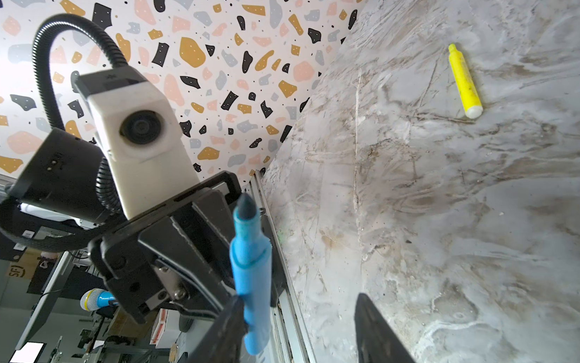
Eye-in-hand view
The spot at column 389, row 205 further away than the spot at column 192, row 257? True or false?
true
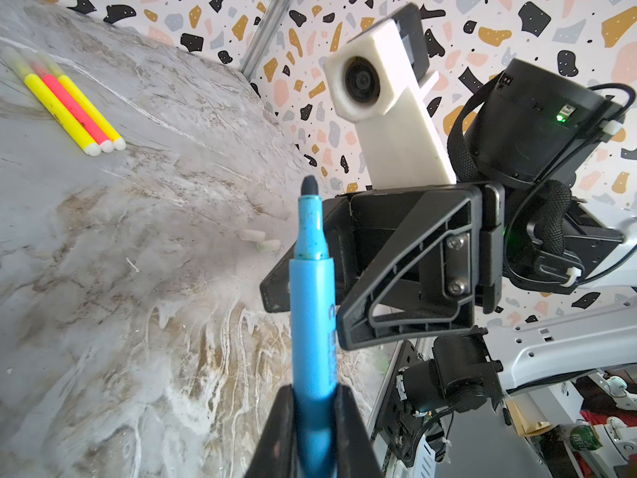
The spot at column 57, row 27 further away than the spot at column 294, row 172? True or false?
false
